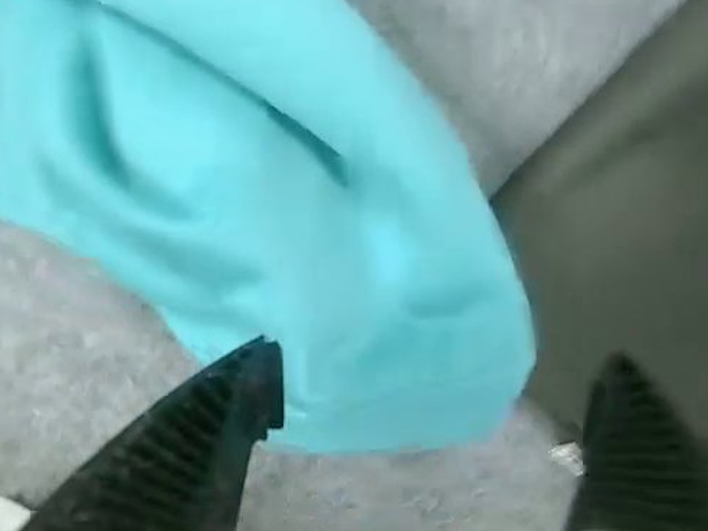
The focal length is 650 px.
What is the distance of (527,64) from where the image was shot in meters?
0.198

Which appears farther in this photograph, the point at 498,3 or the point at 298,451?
the point at 298,451

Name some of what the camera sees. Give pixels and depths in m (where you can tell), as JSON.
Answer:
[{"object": "teal shirt", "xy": [230, 151]}, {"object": "dark green shirt", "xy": [646, 222], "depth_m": 0.202}, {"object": "small pale tag", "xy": [570, 456], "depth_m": 0.247}]

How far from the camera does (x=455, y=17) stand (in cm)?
19.0

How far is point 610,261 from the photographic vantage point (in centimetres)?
20.3

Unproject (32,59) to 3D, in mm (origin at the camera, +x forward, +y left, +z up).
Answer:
(167, 83, 53)

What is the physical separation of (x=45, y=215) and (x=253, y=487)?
118 millimetres

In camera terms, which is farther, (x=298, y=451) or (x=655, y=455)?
(x=298, y=451)

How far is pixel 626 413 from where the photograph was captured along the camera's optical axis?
0.107 meters

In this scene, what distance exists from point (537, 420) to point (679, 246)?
0.255 ft

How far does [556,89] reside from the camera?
20.1 cm

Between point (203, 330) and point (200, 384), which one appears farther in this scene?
point (203, 330)

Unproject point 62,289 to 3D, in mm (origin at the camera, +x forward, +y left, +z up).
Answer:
(200, 91, -8)

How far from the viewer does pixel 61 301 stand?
201 mm

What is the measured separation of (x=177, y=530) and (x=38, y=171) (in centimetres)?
12.4

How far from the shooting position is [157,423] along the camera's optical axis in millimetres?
103

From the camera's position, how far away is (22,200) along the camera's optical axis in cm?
17.9
